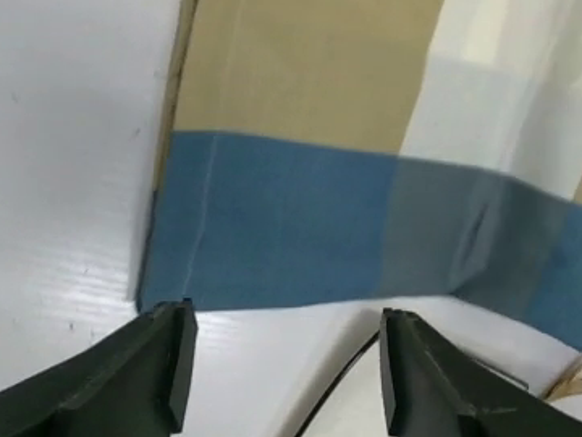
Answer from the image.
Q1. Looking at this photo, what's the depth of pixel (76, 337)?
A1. 12.0 in

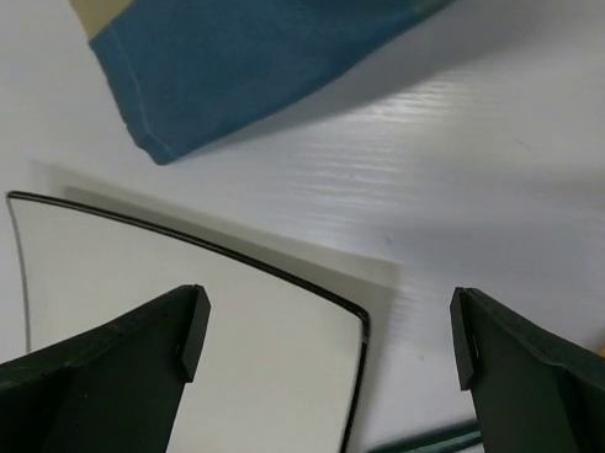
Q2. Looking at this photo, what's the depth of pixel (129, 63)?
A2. 9.5 in

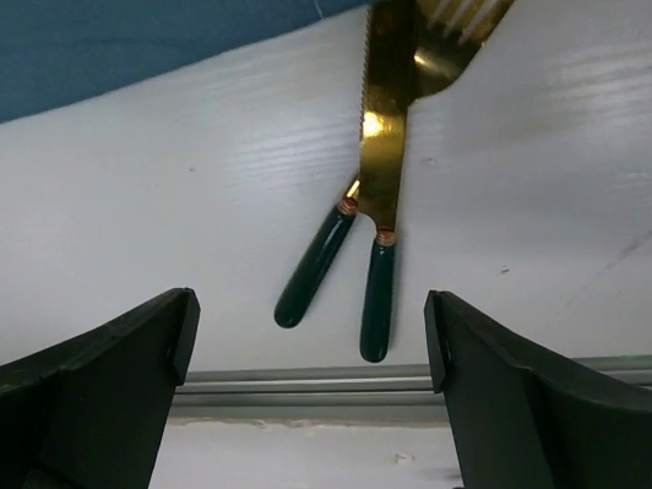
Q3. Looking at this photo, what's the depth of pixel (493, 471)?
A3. 3.7 in

